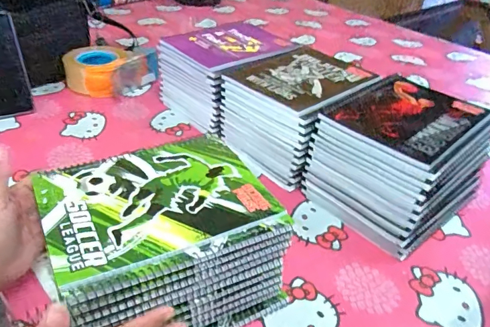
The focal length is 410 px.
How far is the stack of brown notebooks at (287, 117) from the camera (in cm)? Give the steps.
Endpoints: (357, 66), (271, 181)
True span ≈ 22.4 cm
Span in the image = √((357 − 271)² + (181 − 66)²) = 144 px
Depth = focal length × true span / span in the image = 410 × 22.4 / 144 = 63.8 cm
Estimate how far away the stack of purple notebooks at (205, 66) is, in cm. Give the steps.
Endpoints: (259, 27), (182, 118)
True span ≈ 21.4 cm
Span in the image = √((259 − 182)² + (118 − 27)²) = 119 px
Depth = focal length × true span / span in the image = 410 × 21.4 / 119 = 73.7 cm
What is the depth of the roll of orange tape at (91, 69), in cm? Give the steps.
Endpoints: (62, 59), (126, 59)
True span ≈ 12.3 cm
Span in the image = 126 − 62 = 64 px
Depth = focal length × true span / span in the image = 410 × 12.3 / 64 = 78.8 cm
